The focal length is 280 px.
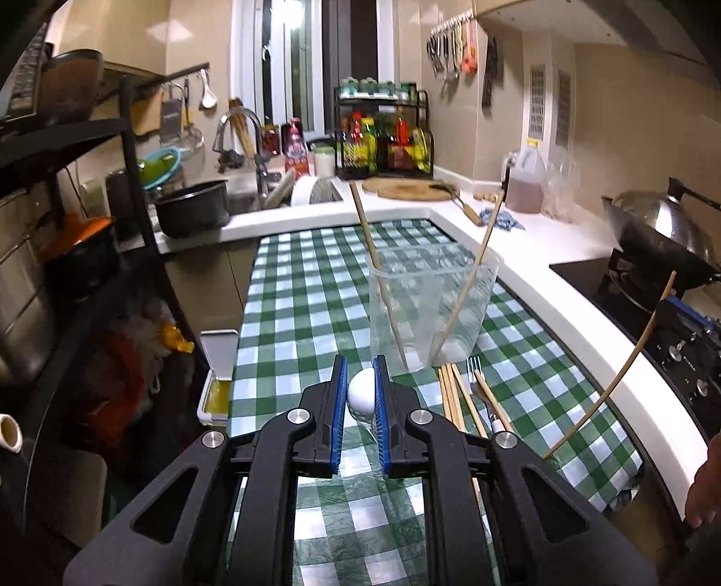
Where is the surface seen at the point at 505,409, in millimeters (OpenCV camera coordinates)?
(176, 142, 285)

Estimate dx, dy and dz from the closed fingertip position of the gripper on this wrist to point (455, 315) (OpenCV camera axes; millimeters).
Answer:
(109, -10, 177)

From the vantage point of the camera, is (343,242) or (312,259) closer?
(312,259)

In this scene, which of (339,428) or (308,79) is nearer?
(339,428)

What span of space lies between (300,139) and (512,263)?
0.984m

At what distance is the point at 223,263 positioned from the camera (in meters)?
0.728

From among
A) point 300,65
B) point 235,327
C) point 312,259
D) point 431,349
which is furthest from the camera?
point 300,65

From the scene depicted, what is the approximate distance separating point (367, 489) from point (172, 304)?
0.786 m

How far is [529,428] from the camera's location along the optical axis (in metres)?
0.257

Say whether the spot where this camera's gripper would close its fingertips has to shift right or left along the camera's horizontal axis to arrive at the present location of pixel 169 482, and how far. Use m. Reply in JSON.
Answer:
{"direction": "left", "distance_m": 0.049}

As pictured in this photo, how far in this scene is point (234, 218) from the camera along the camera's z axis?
2.394ft

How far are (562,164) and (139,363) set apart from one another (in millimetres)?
1360

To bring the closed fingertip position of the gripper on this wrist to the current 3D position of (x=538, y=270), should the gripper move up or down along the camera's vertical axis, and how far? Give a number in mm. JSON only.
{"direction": "up", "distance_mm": 79}

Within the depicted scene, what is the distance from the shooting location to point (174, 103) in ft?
2.629

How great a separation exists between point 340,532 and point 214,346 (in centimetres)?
81.5

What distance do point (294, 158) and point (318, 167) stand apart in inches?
4.44

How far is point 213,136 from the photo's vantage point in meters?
0.961

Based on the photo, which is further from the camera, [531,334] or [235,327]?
[235,327]

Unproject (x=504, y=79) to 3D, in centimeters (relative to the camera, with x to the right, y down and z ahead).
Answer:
(50.0, -74.7, 65.2)

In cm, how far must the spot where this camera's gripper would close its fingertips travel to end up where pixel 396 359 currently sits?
21.0

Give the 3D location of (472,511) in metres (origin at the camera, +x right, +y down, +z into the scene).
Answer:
(0.024, 0.048, 0.043)

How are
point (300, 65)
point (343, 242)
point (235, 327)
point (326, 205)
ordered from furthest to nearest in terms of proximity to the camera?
point (300, 65), point (235, 327), point (326, 205), point (343, 242)

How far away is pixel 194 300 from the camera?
30.16 inches

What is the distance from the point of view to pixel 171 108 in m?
0.809

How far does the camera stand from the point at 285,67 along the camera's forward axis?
0.945 metres

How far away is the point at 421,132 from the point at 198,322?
113.7cm

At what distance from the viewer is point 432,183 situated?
3.042ft
